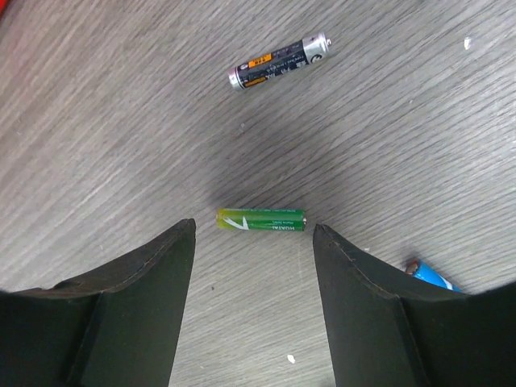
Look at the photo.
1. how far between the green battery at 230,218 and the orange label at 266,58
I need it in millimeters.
My estimate is 73mm.
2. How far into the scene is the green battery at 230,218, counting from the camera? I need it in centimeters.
Somewhere near 15.3cm.
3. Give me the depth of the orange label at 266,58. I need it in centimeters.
The camera is 12.6cm from the orange label at 266,58.
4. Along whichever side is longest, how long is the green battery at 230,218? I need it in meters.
Maybe 0.044m.
